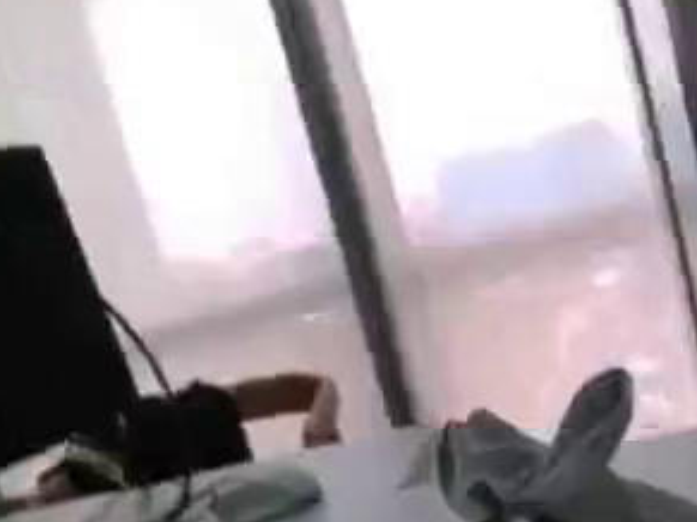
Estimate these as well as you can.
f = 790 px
how far away is the surface at column 221, row 1 from the camera in this shot
Reply in plain English.
Relative to the camera, the surface at column 221, row 1 sits at a depth of 194 centimetres.
Let me know the depth of the surface at column 487, row 113. Reply in plain English.
From the lens, the surface at column 487, row 113 is about 174 centimetres away.
Give me the depth of the surface at column 70, row 408. Reply in plain English.
The surface at column 70, row 408 lies at roughly 90 centimetres from the camera.
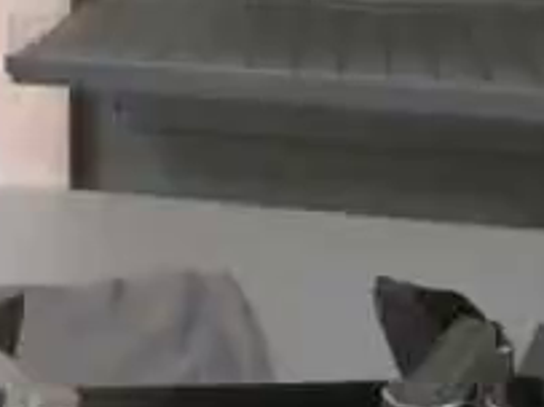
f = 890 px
how far away is the sleeve near column 124, row 325 from the camera in this shot
Reply in plain English.
Relative to the camera, the sleeve near column 124, row 325 sits at a depth of 43 centimetres.
Let me know the depth of the surface at column 470, row 180. Reply in plain English.
From the lens, the surface at column 470, row 180 is about 146 centimetres away.
Give me the depth of the surface at column 191, row 346. Reply in plain English.
The surface at column 191, row 346 lies at roughly 41 centimetres from the camera.
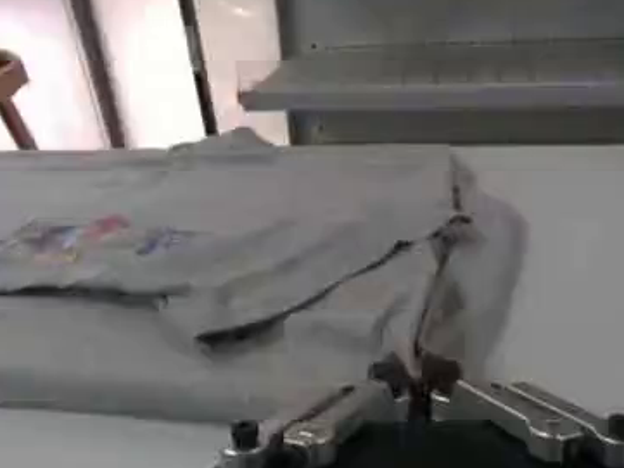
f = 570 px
how far away is the shirt near column 154, row 249 from the camera in this shot
Reply in plain English.
Relative to the camera, the shirt near column 154, row 249 sits at a depth of 38 centimetres.
Let me know the depth of the surface at column 560, row 252. Reply in plain English.
From the lens, the surface at column 560, row 252 is about 32 centimetres away.
Give me the depth of the surface at column 19, row 47. Reply in plain English.
The surface at column 19, row 47 lies at roughly 195 centimetres from the camera.
